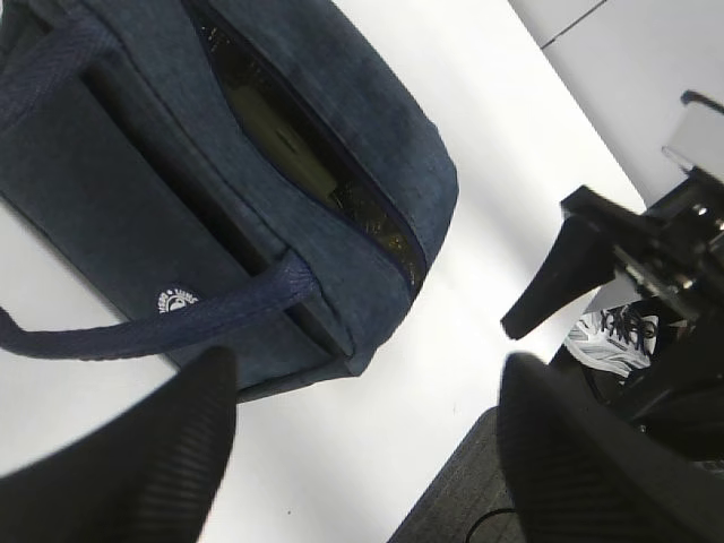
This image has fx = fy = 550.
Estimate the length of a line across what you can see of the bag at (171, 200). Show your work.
Real span ≈ 24.9 cm
Endpoints: (7, 200), (455, 200)
Span in the image = 455 - 7 = 448 px
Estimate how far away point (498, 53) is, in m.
0.693
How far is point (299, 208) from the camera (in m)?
0.224
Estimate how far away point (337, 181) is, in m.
0.346
